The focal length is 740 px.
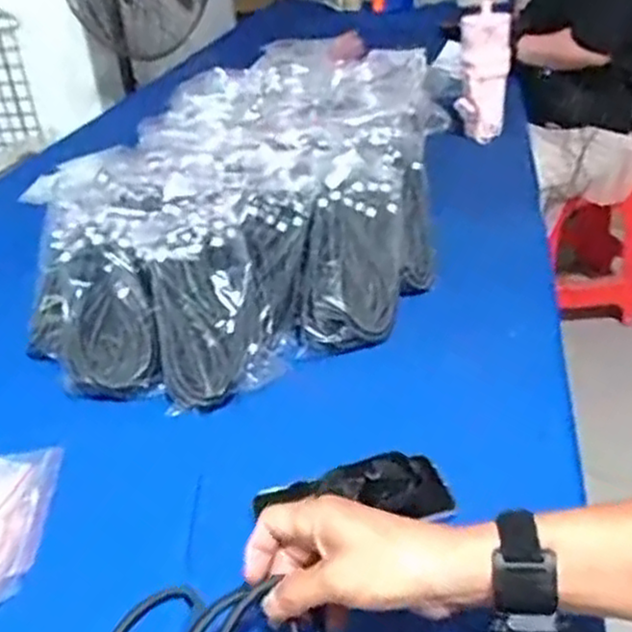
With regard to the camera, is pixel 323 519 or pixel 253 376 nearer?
pixel 323 519

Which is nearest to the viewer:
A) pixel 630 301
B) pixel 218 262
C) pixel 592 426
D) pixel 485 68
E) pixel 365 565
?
pixel 365 565

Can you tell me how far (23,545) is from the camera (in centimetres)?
60.0

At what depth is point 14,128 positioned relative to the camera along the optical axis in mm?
2354

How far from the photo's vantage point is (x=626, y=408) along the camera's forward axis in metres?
2.34

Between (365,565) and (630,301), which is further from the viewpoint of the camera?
(630,301)

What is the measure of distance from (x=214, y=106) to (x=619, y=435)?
74.59 inches

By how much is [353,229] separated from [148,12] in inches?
58.27

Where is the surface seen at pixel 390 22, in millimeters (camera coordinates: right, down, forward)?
(259, -1029, 2597)

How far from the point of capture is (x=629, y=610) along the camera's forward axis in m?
0.41

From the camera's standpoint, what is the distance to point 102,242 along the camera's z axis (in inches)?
30.00

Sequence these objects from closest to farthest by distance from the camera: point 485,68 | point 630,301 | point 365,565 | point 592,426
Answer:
point 365,565
point 485,68
point 630,301
point 592,426

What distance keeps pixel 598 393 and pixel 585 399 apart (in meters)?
0.05

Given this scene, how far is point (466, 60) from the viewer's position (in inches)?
52.93

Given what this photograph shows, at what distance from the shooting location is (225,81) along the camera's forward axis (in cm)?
117.7

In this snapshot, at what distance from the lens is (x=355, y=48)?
211.7 centimetres

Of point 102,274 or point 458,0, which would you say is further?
point 458,0

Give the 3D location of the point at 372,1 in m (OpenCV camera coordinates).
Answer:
(0.197, -1.095, 2.579)

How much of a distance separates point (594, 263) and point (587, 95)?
526 millimetres

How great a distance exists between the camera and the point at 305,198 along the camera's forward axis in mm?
793

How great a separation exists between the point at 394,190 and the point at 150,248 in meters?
0.30

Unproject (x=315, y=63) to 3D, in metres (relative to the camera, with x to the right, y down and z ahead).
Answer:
(-0.003, -0.687, 2.018)

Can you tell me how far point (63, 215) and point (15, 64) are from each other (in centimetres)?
162.8
